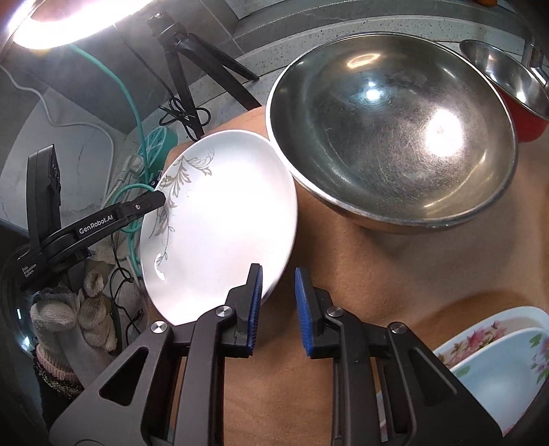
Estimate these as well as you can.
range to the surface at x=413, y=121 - 0.107m.
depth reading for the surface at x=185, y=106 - 0.222m.
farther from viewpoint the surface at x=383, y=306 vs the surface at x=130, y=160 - The surface at x=130, y=160.
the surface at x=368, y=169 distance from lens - 0.111m.
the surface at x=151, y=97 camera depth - 0.321m.
